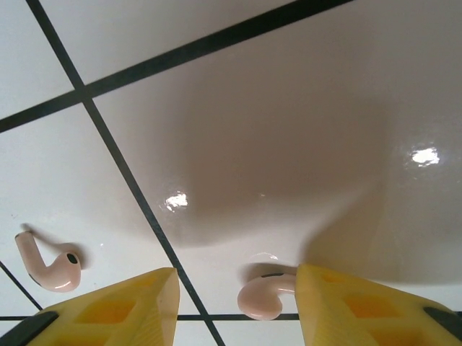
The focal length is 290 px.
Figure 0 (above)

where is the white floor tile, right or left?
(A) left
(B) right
A
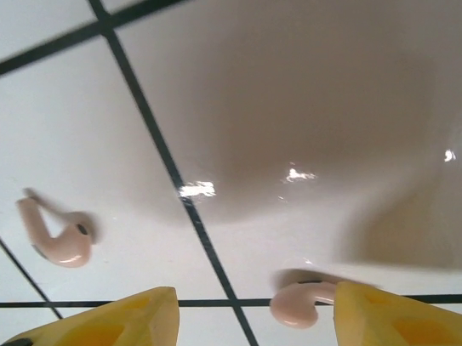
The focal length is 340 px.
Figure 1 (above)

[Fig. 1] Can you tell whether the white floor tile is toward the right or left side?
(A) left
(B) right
A
